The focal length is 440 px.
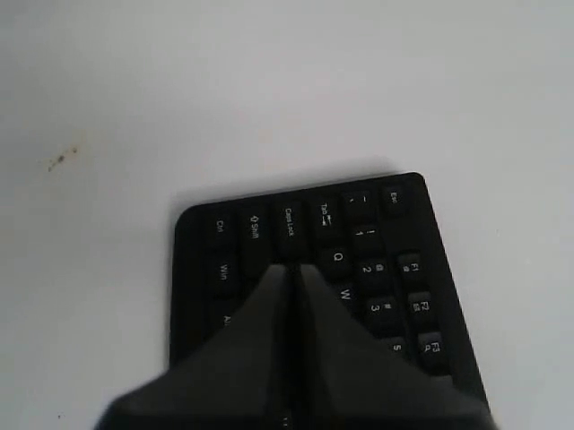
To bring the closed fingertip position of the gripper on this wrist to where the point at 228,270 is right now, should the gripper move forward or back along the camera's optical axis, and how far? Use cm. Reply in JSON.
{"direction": "forward", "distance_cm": 10.7}

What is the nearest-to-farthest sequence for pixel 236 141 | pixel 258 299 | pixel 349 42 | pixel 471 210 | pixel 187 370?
pixel 187 370 → pixel 258 299 → pixel 471 210 → pixel 236 141 → pixel 349 42

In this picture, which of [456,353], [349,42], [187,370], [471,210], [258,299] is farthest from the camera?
[349,42]

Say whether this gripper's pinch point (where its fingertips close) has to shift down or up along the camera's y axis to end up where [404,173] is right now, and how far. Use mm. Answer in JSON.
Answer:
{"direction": "up", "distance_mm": 48}

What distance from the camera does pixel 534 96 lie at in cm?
28.2

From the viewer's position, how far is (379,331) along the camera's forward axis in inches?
8.35

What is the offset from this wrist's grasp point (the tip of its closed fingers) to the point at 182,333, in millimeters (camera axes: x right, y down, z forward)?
(-53, 35, 101)

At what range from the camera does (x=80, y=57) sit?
30.3cm

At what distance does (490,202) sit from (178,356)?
19.0cm

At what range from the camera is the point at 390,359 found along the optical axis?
70 millimetres

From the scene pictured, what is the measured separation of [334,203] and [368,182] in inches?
0.94

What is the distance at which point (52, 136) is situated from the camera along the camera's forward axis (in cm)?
28.1

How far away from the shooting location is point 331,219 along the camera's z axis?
23.4 cm

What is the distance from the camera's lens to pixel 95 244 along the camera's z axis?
25.3cm

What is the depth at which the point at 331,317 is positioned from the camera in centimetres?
8.6

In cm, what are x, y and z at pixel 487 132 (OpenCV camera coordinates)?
(12.3, -4.0, 27.3)

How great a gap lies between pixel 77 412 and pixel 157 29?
24.1 cm

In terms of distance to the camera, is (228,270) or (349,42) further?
(349,42)

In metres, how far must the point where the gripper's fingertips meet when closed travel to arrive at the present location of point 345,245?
0.114

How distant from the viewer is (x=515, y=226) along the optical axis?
0.250 metres

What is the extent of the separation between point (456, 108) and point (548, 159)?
0.061 m

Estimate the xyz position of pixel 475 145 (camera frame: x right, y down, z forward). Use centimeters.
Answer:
(11.5, -3.1, 27.0)

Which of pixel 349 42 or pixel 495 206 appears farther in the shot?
pixel 349 42

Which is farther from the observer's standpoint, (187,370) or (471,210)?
(471,210)

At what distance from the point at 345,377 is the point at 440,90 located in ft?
0.843

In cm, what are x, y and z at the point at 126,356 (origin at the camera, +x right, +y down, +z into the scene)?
(-8.3, 8.2, 23.0)

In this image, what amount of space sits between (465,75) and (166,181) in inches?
7.96
